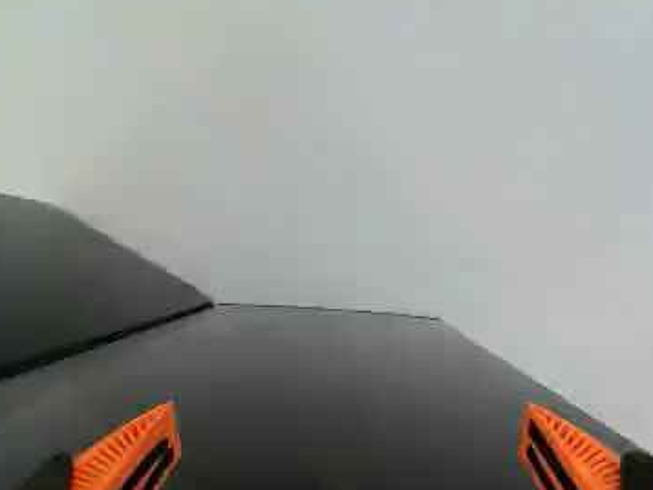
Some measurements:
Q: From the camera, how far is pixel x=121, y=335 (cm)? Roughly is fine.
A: ~51 cm.
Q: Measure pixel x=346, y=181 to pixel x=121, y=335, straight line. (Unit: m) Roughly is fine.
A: ~0.54 m.
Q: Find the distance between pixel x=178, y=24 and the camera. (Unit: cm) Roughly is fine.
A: ~94 cm.
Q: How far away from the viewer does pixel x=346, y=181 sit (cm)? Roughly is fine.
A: ~91 cm.
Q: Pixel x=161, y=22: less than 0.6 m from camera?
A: No.
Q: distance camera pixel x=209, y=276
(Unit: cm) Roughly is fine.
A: ~92 cm.
